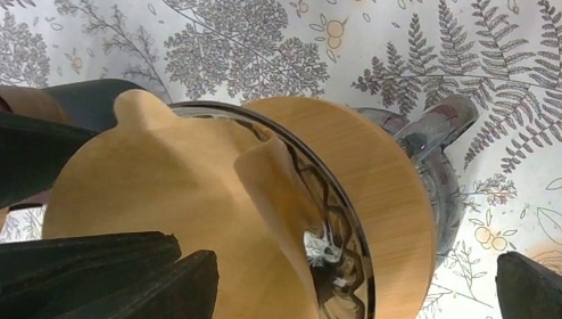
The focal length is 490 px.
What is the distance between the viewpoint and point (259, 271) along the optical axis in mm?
151

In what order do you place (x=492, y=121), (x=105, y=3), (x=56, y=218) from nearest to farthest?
(x=56, y=218)
(x=492, y=121)
(x=105, y=3)

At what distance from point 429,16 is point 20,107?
0.222 metres

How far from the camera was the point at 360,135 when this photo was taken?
0.186 m

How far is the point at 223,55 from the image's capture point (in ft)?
1.107

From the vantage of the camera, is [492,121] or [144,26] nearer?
[492,121]

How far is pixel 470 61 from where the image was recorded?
0.265 m

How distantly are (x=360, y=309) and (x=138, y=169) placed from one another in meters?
0.073

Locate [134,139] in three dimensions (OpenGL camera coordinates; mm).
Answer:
(-38, 5, -140)

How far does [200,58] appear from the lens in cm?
34.5

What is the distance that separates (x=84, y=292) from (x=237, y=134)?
0.060m

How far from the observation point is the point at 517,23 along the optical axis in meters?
0.253

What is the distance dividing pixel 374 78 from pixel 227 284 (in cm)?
17.8

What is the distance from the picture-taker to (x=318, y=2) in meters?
0.304

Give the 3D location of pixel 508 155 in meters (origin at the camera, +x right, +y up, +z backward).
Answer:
(0.126, 0.003, -0.258)

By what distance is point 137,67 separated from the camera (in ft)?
1.213

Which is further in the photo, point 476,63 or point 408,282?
point 476,63
